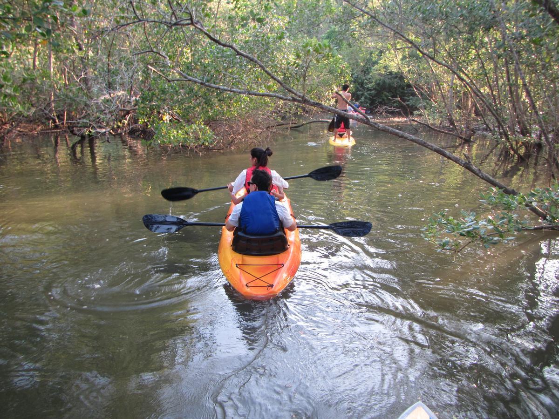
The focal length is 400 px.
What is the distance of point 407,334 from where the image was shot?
3207 millimetres

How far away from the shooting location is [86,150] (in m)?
11.9

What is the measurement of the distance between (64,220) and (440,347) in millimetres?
5363

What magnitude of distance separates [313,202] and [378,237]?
1794mm

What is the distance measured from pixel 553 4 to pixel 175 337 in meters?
4.12

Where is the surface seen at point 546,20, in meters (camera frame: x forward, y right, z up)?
(4.17, 2.81, 1.99)

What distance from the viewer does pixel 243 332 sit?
324 cm

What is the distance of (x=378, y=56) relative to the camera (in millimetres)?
17641

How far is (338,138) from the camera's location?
39.2ft

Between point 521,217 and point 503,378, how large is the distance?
387 cm

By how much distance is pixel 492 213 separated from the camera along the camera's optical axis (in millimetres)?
5883

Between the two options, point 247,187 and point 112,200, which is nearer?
point 247,187

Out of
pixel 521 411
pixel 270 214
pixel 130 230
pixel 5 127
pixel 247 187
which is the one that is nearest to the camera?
pixel 521 411

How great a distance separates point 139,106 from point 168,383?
21.3ft

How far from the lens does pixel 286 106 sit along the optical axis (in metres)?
12.2

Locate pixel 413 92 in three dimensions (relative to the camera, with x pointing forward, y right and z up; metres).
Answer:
(21.56, 7.31, 6.39)

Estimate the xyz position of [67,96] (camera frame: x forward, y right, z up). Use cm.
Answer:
(930, -498, 267)

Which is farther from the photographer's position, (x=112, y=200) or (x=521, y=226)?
(x=112, y=200)

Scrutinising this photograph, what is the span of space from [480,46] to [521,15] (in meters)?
1.70

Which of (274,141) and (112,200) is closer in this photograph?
(112,200)

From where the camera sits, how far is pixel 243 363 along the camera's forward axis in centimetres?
289

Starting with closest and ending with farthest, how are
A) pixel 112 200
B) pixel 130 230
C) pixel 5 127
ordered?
pixel 130 230 → pixel 112 200 → pixel 5 127

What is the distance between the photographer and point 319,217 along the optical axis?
598 cm
